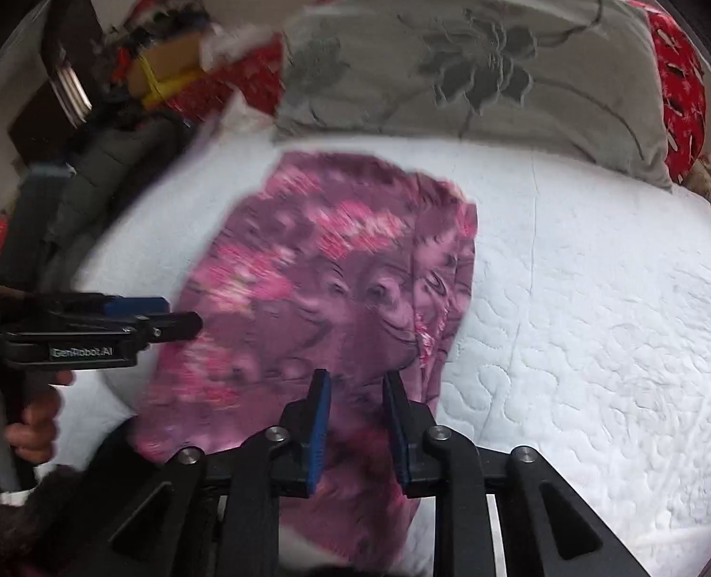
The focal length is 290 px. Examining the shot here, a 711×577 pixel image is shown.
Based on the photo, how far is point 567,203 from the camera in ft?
0.77

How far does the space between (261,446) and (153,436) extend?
14.3 cm

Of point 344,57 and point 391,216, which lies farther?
point 344,57

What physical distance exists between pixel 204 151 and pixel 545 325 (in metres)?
0.80

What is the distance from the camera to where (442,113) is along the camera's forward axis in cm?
33.1

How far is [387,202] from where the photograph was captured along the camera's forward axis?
0.22 metres

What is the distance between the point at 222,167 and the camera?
0.49m

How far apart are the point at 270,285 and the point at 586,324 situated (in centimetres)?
22.8

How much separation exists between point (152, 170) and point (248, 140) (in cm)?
30.1

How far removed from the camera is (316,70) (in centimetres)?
38.6

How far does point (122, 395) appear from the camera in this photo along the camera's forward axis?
0.21 meters

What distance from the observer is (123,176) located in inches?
20.10

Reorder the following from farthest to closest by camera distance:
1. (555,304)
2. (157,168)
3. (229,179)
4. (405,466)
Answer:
(157,168)
(229,179)
(555,304)
(405,466)

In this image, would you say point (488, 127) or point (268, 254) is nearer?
point (268, 254)

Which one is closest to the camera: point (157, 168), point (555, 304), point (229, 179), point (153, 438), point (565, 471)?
point (565, 471)

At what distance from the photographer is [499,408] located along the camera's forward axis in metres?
0.15

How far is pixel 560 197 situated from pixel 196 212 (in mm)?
479

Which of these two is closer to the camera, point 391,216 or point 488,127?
point 391,216

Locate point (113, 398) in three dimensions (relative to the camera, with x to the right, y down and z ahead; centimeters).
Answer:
(-26.0, 11.5, 21.3)

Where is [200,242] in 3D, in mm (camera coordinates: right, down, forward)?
(-192, -59, 322)

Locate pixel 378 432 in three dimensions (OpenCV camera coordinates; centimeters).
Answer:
(1.1, 6.9, 12.8)

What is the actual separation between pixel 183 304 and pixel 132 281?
21.1cm

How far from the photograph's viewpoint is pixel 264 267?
206mm
